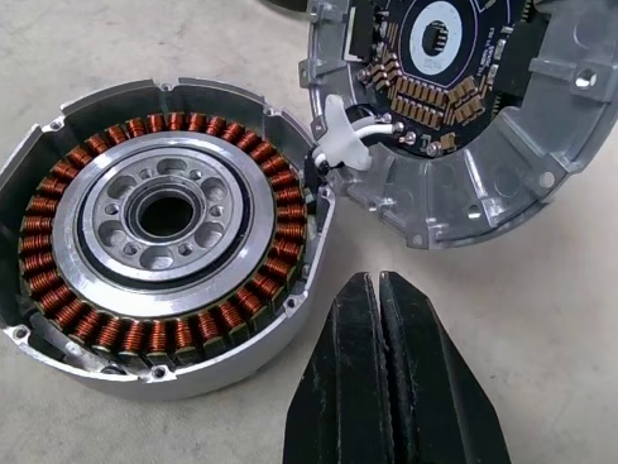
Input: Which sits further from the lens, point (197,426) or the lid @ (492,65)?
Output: Point (197,426)
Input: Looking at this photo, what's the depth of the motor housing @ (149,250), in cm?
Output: Around 13.3 cm
